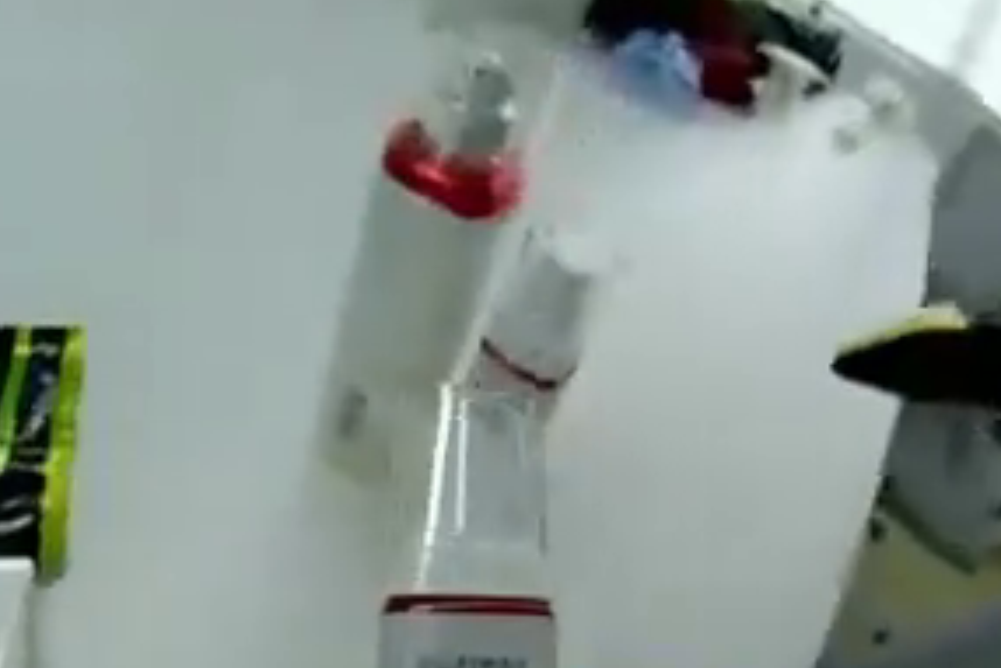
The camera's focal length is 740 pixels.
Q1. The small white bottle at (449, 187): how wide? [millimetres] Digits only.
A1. 41

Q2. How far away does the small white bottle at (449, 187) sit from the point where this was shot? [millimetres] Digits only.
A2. 202

